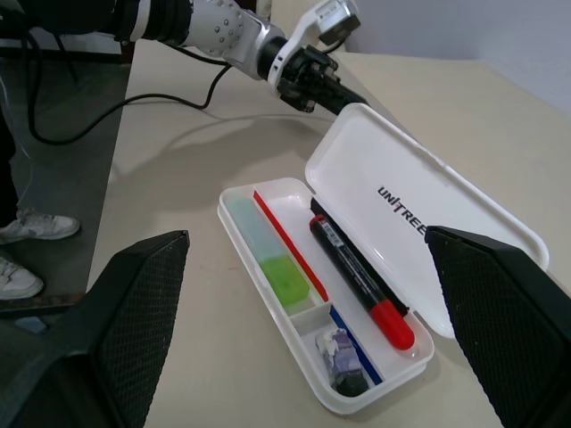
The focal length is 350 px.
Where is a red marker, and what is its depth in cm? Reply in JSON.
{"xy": [381, 309], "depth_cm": 24.6}
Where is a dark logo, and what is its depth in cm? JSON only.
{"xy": [395, 202], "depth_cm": 27.2}
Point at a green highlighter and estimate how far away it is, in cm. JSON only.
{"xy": [286, 280], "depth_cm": 26.5}
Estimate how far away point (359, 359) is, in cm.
22.8
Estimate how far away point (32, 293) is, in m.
0.984
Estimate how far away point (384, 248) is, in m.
0.273
